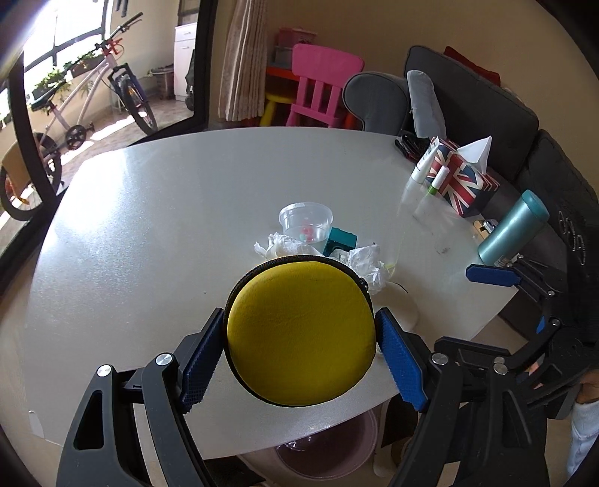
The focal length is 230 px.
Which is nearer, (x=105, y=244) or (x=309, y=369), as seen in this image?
(x=309, y=369)

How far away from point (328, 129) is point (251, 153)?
0.790 feet

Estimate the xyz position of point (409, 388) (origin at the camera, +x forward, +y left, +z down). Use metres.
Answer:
(0.068, -0.040, 0.050)

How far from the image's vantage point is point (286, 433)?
15.1 cm

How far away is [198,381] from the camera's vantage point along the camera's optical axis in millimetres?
72

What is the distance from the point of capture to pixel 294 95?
3.764 ft

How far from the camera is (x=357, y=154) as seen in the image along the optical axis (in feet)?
1.490

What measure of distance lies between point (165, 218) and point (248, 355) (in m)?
0.248

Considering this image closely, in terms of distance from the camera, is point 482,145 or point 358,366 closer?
point 358,366

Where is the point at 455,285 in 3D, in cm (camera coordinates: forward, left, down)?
(28.3, -22.4, 4.6)

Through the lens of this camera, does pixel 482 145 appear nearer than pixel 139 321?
No

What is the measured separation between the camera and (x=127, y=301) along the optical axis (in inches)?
7.40

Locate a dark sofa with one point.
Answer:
[487,109]

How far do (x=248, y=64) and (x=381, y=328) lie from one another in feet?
4.563

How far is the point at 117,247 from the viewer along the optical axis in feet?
0.726

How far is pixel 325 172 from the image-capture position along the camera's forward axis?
382 mm

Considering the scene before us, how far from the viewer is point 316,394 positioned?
0.304 feet

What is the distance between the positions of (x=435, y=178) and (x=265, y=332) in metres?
0.466
